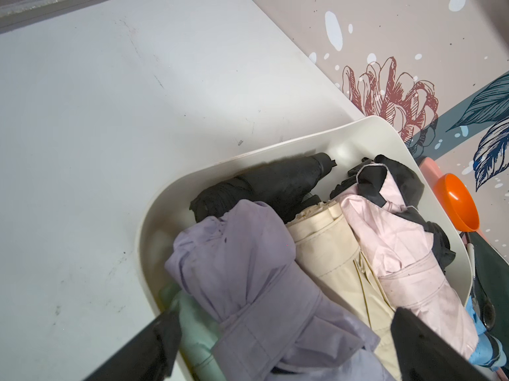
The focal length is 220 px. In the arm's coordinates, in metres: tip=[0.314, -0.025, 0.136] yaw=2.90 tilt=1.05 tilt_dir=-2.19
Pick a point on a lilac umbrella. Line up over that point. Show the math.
Lilac umbrella: at (248, 273)
Where the gripper would land: (254, 317)
Gap right in the picture ≈ -0.007 m
Gap up in the picture ≈ 0.021 m
Picture right, in the arm's axes = (cos(yaw), sin(yaw)) = (cos(2.90), sin(2.90)) = (-0.971, 0.239)
Picture up, in the arm's axes = (-sin(yaw), cos(yaw)) = (-0.239, -0.971)
Move = gap right * picture right + gap up * picture up = -0.007 * (-0.971, 0.239) + 0.021 * (-0.239, -0.971) = (0.002, -0.022) m
Goal = tip + move = (0.314, -0.025) + (0.002, -0.022) = (0.316, -0.047) m
Distance to move = sqrt(0.002^2 + (-0.022)^2) = 0.022 m
Lined up to begin with (within 0.02 m)? 0.022 >= 0.02, so no
